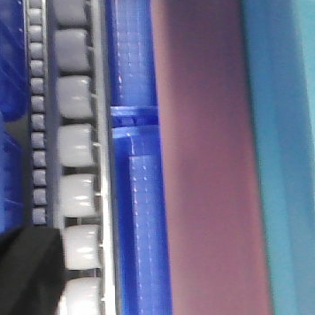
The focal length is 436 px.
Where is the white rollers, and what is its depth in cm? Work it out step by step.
Location: (79, 193)
Edges: (57, 188), (109, 186)
Size in pixels = sqrt((109 - 57)^2 + (188 - 186)^2) = 52 px
Real size: about 3.4 cm
Distance = focal length * real size / size in pixels = 436 * 3.4 / 52 = 28.5 cm
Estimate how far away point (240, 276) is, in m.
0.17
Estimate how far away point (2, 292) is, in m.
0.09
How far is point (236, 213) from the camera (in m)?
0.17
